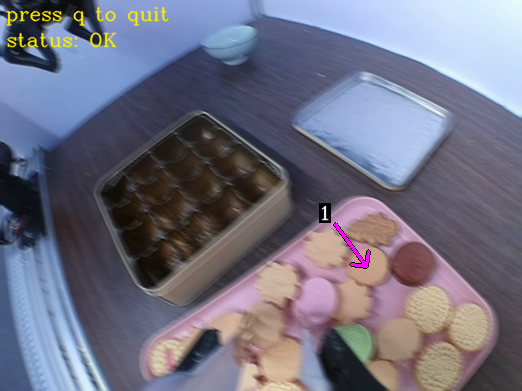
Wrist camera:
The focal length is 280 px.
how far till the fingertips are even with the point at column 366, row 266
5 inches

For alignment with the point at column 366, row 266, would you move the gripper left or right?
right

